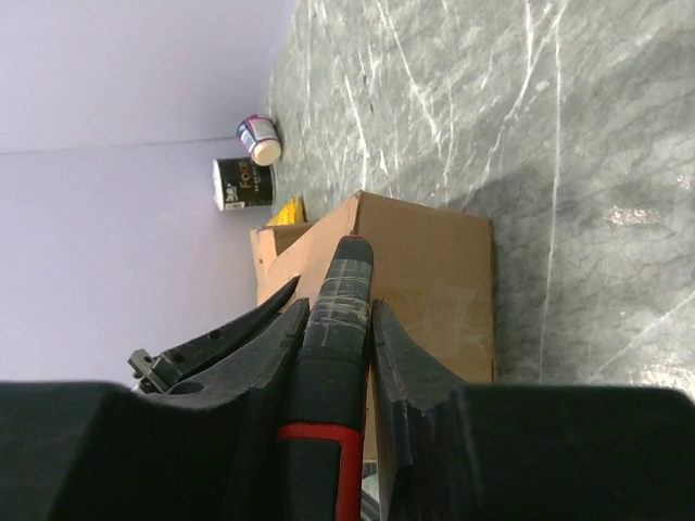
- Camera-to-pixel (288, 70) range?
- roughly 65.9 cm
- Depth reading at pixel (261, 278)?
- roughly 61.2 cm
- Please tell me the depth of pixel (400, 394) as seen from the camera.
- roughly 7.3 cm
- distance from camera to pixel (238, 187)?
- roughly 81.1 cm
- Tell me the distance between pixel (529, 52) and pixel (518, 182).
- roughly 7.8 cm
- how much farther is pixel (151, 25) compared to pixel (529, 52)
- roughly 32.8 cm
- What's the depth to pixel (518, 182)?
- roughly 27.6 cm
